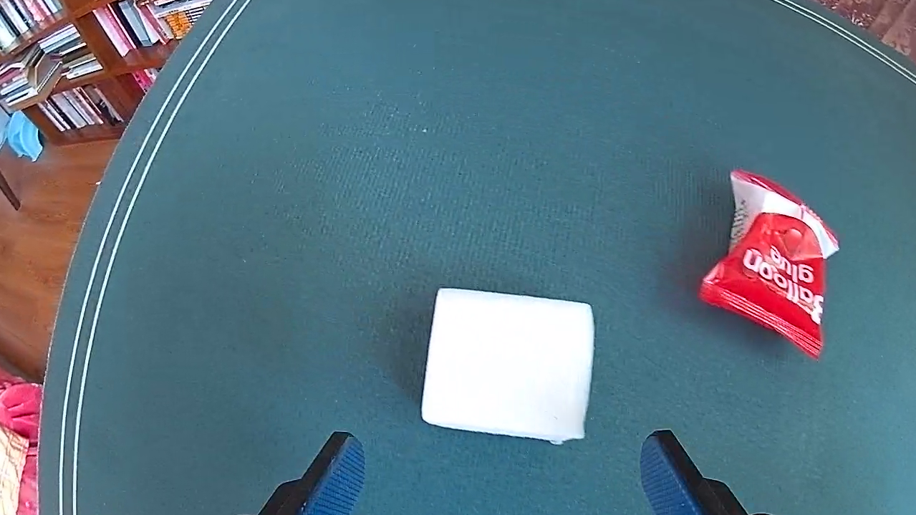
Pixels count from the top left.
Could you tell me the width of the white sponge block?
52 mm
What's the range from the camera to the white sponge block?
134 mm
